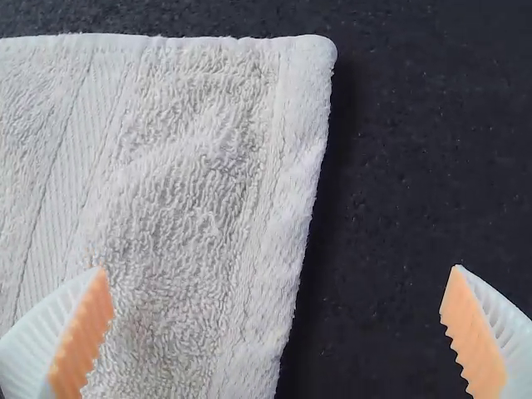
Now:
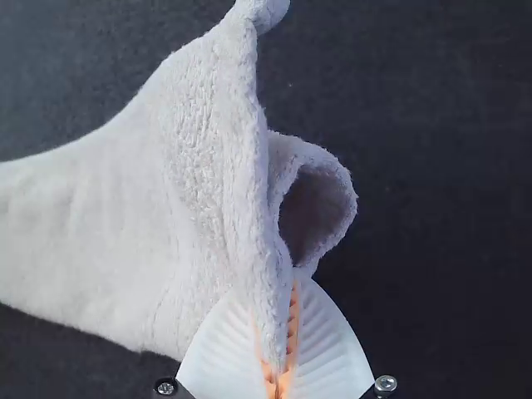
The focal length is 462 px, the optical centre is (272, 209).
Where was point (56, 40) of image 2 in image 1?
out of view
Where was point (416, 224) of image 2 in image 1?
out of view
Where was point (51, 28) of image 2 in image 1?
out of view
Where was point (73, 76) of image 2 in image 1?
out of view
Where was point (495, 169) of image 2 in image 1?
out of view
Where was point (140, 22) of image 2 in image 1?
out of view
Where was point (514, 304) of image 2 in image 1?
out of view
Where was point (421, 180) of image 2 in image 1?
out of view
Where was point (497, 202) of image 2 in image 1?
out of view
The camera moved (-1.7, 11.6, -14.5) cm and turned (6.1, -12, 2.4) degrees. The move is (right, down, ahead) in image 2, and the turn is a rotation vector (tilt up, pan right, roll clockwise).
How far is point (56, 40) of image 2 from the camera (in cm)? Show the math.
In image 1: out of view, so can't triangulate
Depth ~ 36.2 cm
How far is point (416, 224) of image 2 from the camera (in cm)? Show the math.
In image 1: out of view, so can't triangulate
Depth ~ 22.1 cm
